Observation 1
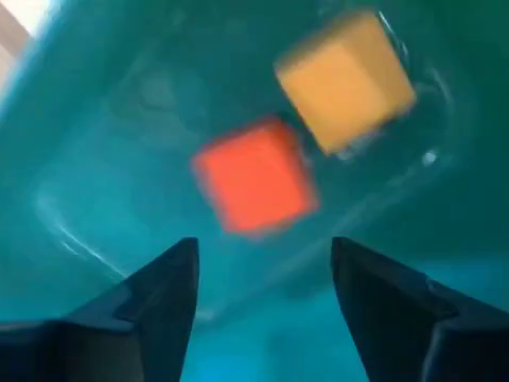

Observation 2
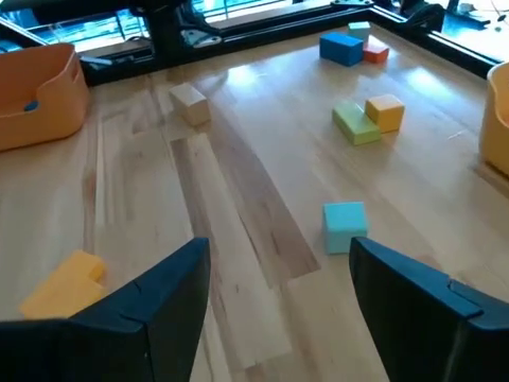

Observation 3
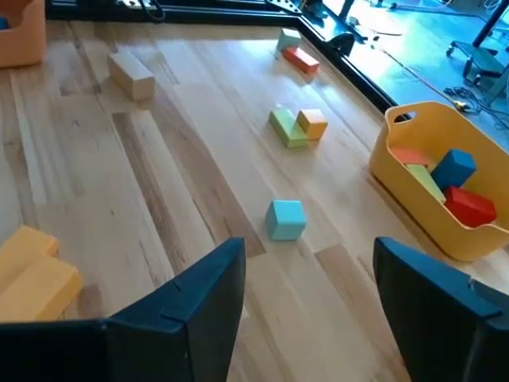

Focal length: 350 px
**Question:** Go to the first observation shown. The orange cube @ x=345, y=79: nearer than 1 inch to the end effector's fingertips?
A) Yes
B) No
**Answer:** B) No

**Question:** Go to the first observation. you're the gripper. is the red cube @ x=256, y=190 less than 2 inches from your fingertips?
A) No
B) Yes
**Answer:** B) Yes

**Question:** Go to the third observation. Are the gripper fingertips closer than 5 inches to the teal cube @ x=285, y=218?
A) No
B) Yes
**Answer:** A) No

